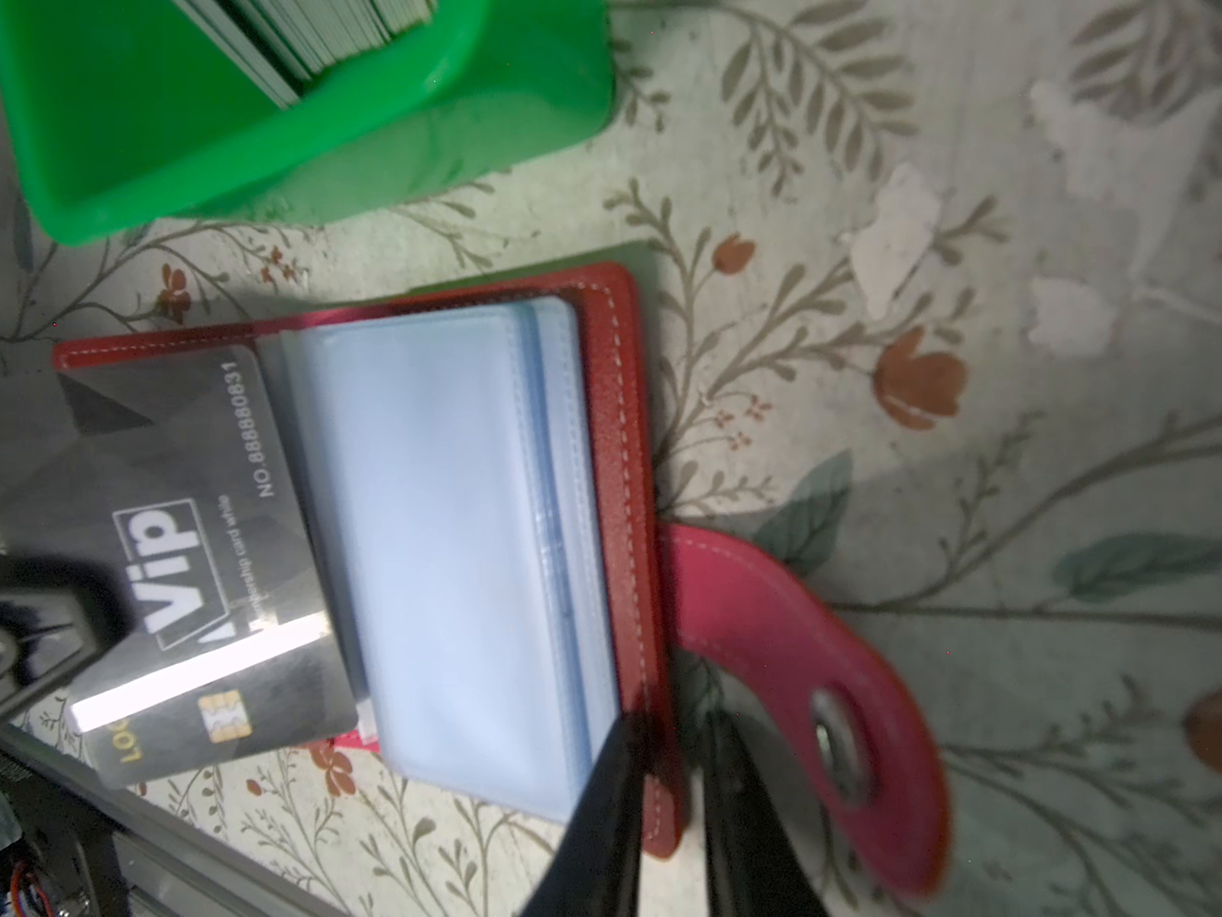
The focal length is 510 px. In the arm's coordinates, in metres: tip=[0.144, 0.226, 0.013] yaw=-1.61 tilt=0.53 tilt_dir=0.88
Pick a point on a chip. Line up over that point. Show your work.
Chip: pixel (220, 714)
Going straight down, the gripper lands at: (672, 737)
Error right in the image ~ -0.100 m
Error up in the image ~ -0.009 m (measured parallel to the ground, though from here the point appears above the landing spot)
Image right, in the arm's axes = (cos(yaw), sin(yaw)) = (cos(-1.61), sin(-1.61)) = (-0.039, -0.999)
Image up, in the arm's axes = (-sin(yaw), cos(yaw)) = (0.999, -0.039)
Move = error right * image right + error up * image up = -0.100 * (-0.039, -0.999) + (-0.009) * (0.999, -0.039) = (-0.005, 0.100) m
Goal = tip + move = (0.144, 0.226) + (-0.005, 0.100) = (0.139, 0.326) m
Distance to move = sqrt((-0.005)**2 + 0.100**2) = 0.100 m
Lined up before the move (within 0.02 m)? 0.100 >= 0.02, so no
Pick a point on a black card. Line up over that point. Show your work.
Black card: pixel (198, 555)
Going straight down, the gripper lands at: (672, 737)
Error right in the image ~ -0.098 m
Error up in the image ~ 0.026 m
Image right, in the arm's axes = (cos(yaw), sin(yaw)) = (cos(-1.61), sin(-1.61)) = (-0.039, -0.999)
Image up, in the arm's axes = (-sin(yaw), cos(yaw)) = (0.999, -0.039)
Move = error right * image right + error up * image up = -0.098 * (-0.039, -0.999) + 0.026 * (0.999, -0.039) = (0.030, 0.097) m
Goal = tip + move = (0.144, 0.226) + (0.030, 0.097) = (0.174, 0.323) m
Distance to move = sqrt(0.030**2 + 0.097**2) = 0.102 m
Lined up before the move (within 0.02 m)? 0.102 >= 0.02, so no
